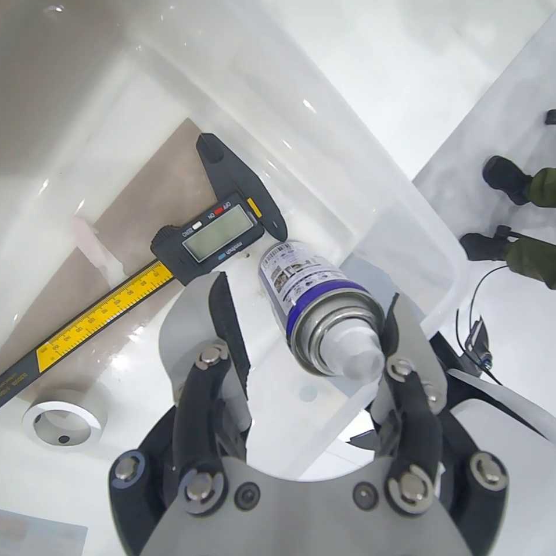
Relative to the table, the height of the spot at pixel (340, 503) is 6 inches.
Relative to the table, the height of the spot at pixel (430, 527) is 7 inches.
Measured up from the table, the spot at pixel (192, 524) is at 6 inches.
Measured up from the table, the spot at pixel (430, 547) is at 7 inches.
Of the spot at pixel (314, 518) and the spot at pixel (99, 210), the spot at pixel (314, 518) is higher.
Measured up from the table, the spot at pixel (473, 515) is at 7 inches.
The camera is 8 inches above the table.
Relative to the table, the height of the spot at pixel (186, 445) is 5 inches.
